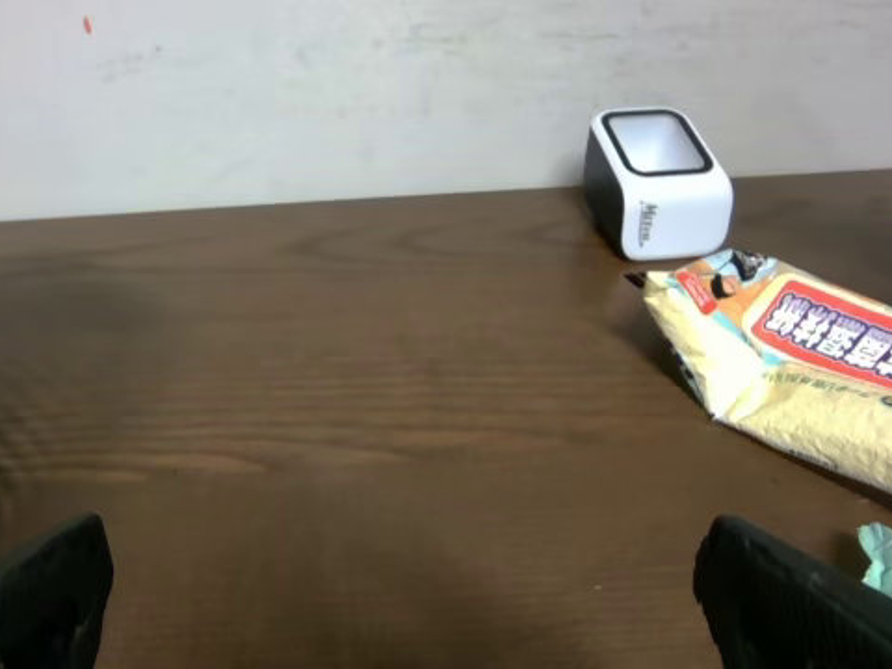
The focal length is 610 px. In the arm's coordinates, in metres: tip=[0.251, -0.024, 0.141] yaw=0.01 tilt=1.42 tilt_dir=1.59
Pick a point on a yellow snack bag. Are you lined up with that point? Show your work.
Yellow snack bag: at (853, 383)
Spot straight below the gripper: below the picture
Gap right in the picture ≈ 0.228 m
Gap up in the picture ≈ 0.176 m
Picture right, in the arm's axes = (cos(yaw), sin(yaw)) = (cos(0.01), sin(0.01)) = (1.000, 0.010)
Picture up, in the arm's axes = (-sin(yaw), cos(yaw)) = (-0.010, 1.000)
Move = gap right × picture right + gap up × picture up = 0.228 × (1.000, 0.010) + 0.176 × (-0.010, 1.000) = (0.226, 0.178) m
Goal = tip + move = (0.251, -0.024) + (0.226, 0.178) = (0.477, 0.154) m
Distance to move = √(0.226² + 0.178²) = 0.288 m
Lined up (within 0.02 m)? 0.288 ≥ 0.02, so no
